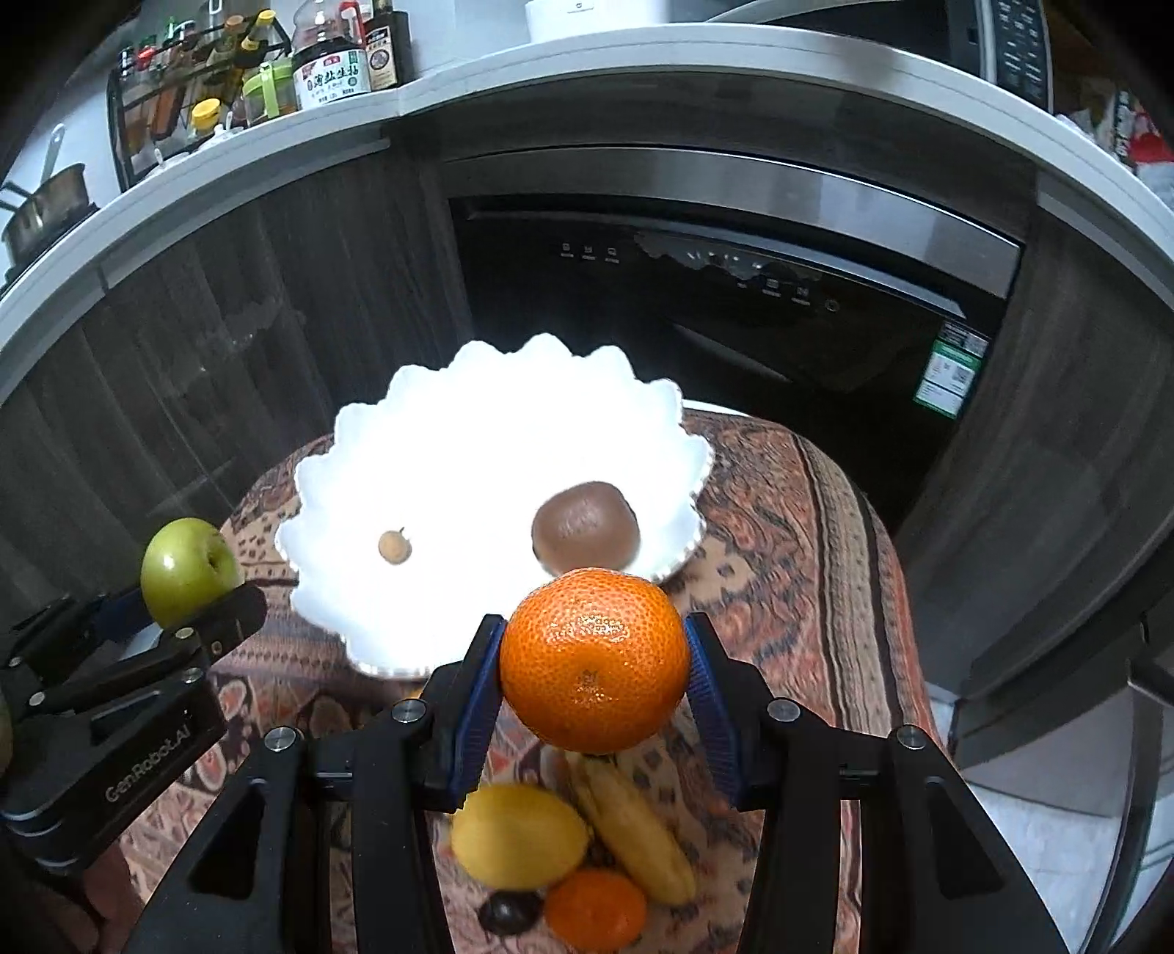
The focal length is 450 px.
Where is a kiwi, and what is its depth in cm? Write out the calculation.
Pixel: (584, 525)
Opposite edges: (531, 533), (637, 523)
Size in the image = √((637 - 531)² + (533 - 523)²) = 106 px
Physical size ≈ 6.3 cm
Distance from the camera = focal length · physical size / size in the image = 450 · 6.3 / 106 = 26.7 cm
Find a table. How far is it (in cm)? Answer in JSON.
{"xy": [793, 558], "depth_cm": 28.6}
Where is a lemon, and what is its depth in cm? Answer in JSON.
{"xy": [518, 837], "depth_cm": 15.3}
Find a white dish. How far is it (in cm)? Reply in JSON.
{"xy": [470, 434], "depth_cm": 36.2}
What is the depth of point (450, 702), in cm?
7.7
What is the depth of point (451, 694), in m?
0.079
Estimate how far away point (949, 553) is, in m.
0.400
